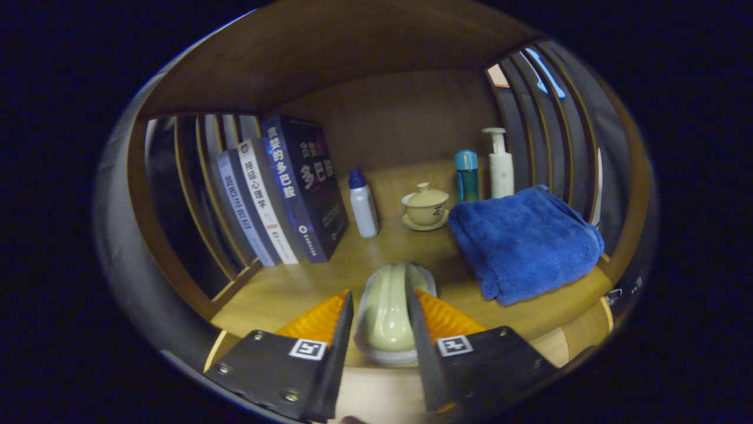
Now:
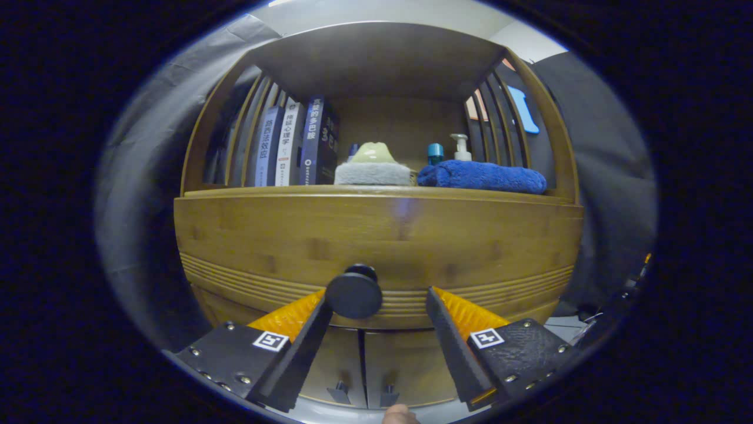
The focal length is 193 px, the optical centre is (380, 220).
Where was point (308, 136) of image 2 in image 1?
[286, 194]
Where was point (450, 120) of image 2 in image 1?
[472, 93]
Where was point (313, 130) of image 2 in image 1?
[288, 183]
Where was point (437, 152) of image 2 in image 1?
[469, 163]
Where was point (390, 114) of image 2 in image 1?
[386, 101]
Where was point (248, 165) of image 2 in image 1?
[237, 241]
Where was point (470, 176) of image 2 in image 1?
[525, 294]
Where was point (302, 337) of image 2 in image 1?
on the gripper
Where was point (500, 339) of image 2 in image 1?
on the gripper
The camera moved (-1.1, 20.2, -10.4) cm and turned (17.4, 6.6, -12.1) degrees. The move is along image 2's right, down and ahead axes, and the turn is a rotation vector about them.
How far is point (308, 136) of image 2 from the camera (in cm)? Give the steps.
Same point in image 1: (286, 194)
Lens distortion: too large to triangulate
Depth ~ 35.0 cm
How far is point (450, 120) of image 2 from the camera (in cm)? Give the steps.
Same point in image 1: (472, 93)
Lens distortion: too large to triangulate
Depth ~ 50.4 cm
